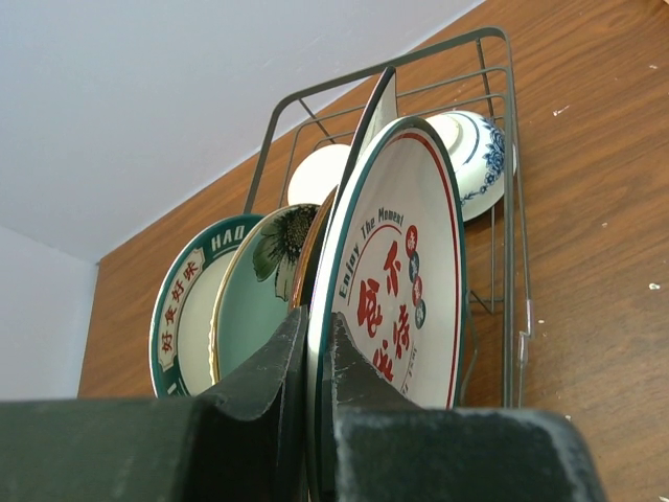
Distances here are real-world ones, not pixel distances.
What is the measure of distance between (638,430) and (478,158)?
0.229 meters

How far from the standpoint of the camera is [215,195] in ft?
2.142

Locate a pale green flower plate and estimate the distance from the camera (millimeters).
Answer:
[256,281], 270 millimeters

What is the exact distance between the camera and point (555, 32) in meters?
0.436

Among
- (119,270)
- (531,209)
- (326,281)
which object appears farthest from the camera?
(119,270)

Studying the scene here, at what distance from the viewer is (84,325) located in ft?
2.317

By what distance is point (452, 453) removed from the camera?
3.1 cm

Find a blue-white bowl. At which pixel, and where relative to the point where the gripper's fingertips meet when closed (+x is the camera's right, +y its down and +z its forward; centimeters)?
[477, 157], offset (12.4, -10.7, 20.0)

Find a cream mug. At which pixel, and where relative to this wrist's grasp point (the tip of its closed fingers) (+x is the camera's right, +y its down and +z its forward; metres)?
(317, 173), offset (-0.014, -0.099, 0.226)

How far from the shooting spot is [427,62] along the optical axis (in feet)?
1.719

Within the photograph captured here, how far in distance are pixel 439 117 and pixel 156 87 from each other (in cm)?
38.5

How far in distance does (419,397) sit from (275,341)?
0.154m

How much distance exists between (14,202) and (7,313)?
17.4cm

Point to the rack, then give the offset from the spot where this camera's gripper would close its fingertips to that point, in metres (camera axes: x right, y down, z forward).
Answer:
[509, 209], offset (0.146, -0.061, 0.185)

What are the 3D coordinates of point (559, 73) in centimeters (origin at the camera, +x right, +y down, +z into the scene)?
(22.4, -18.5, 41.3)

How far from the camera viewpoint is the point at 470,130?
0.350 metres

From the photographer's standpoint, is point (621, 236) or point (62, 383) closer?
point (621, 236)

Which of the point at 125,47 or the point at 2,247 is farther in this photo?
the point at 2,247

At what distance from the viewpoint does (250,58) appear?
524 mm

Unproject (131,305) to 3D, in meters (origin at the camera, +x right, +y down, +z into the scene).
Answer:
(-0.335, 0.082, 0.645)

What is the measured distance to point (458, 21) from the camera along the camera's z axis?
526mm
